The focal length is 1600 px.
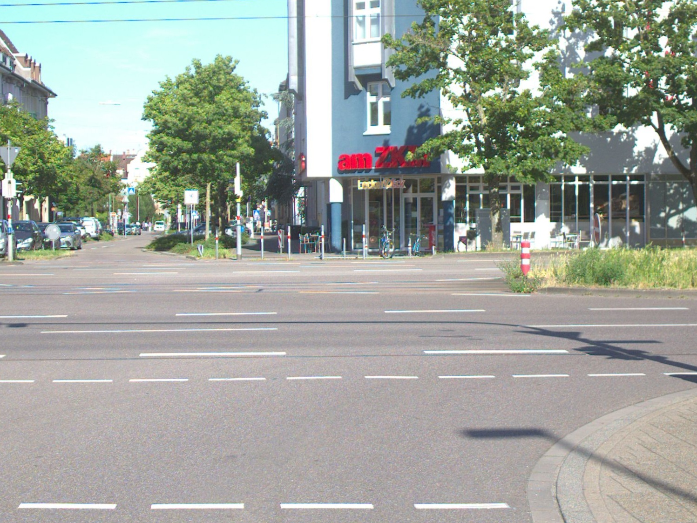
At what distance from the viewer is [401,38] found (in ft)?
171

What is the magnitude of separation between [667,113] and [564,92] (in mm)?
10881

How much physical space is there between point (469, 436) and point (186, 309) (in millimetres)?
13135

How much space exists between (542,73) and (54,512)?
4474 centimetres

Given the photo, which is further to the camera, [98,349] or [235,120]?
[235,120]

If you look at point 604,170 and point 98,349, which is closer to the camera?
point 98,349

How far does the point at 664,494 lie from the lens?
8931 mm

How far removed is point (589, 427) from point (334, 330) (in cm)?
866

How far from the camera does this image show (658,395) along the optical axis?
44.0ft

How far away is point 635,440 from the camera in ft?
36.4

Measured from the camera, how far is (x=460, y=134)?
53.3 m

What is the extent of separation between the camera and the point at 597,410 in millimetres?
12519

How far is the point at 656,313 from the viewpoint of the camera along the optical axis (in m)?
22.5

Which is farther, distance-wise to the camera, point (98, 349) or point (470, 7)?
point (470, 7)

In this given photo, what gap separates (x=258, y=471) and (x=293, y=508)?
50.1 inches

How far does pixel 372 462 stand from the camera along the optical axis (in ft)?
33.3

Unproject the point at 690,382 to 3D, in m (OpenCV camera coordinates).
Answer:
(3.05, 1.07, 14.35)

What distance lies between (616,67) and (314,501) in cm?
4785

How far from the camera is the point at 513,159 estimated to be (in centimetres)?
5048

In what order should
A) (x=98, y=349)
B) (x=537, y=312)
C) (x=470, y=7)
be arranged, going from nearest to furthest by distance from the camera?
(x=98, y=349) → (x=537, y=312) → (x=470, y=7)

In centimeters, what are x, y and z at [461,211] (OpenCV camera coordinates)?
(431, -189, 6127)

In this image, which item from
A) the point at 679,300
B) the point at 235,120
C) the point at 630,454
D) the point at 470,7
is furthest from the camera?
the point at 235,120

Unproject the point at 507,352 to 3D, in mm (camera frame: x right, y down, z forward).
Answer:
(1694, 962, 17057)
